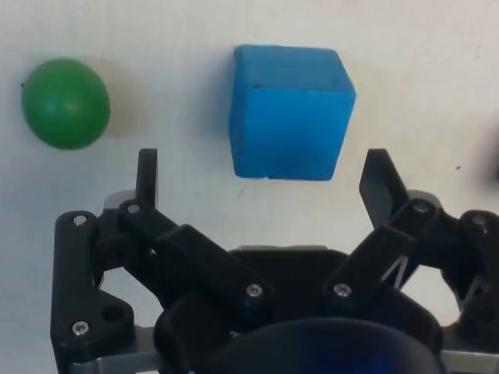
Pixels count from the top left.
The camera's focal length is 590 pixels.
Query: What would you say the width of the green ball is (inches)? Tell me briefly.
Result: Roughly 1.7 in.
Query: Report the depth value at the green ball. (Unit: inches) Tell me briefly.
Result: 11.0 in or so.
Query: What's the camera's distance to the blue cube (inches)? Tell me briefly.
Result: 10.6 in from the camera.
